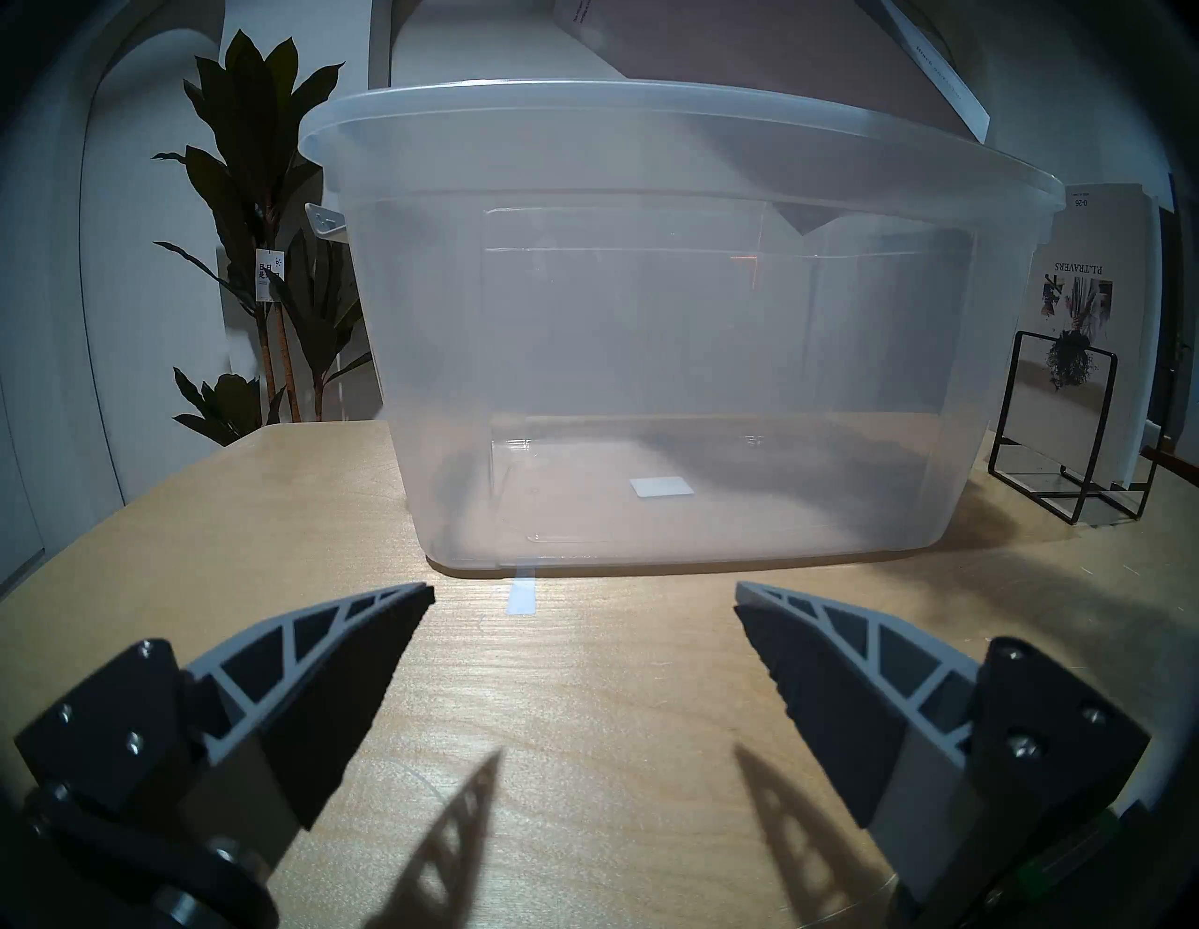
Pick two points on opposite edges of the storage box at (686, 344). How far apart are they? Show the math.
Actual span ≈ 22.6 cm
Opposite edges: (679, 84), (693, 561)
Span in pixels = √((693 − 679)² + (561 − 84)²) = 477 px
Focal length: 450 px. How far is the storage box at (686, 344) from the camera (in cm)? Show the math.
Depth = focal length × actual span ÷ span in pixels = 450 × 22.6 ÷ 477 = 21.3 cm
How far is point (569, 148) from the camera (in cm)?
16.2
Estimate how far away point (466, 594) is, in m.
0.239
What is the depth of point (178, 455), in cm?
145.8
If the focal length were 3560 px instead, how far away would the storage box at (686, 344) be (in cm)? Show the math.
Depth = focal length × actual span ÷ span in pixels = 3560 × 22.6 ÷ 477 = 168.7 cm
